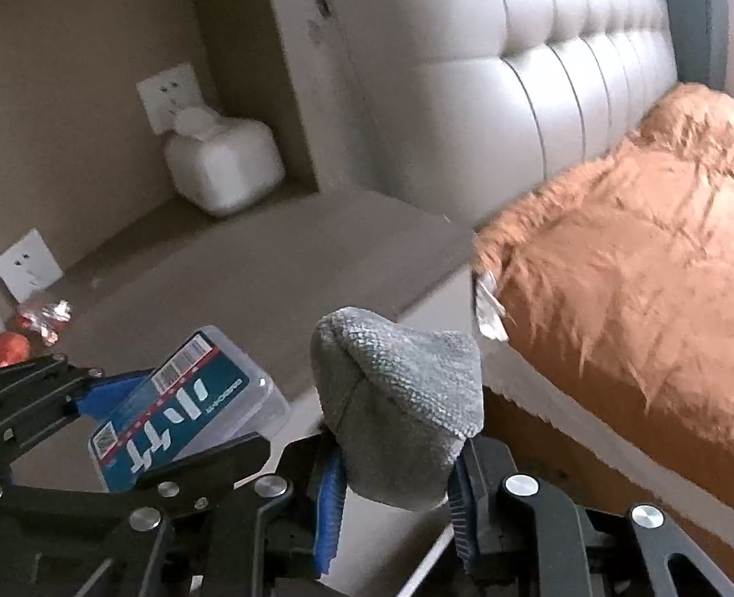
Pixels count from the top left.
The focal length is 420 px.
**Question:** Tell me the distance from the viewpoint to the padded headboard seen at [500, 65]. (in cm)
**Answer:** Approximately 62.2 cm

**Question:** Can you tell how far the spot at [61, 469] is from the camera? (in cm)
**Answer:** Approximately 24.0 cm

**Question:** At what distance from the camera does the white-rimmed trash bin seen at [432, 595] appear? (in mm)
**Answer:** Approximately 644 mm

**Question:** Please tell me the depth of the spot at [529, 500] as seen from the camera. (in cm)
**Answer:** Approximately 6.9 cm

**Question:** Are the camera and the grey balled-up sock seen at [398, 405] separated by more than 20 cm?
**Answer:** No

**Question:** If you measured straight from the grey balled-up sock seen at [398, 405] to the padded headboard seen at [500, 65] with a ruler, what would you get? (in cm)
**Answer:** Approximately 71.8 cm

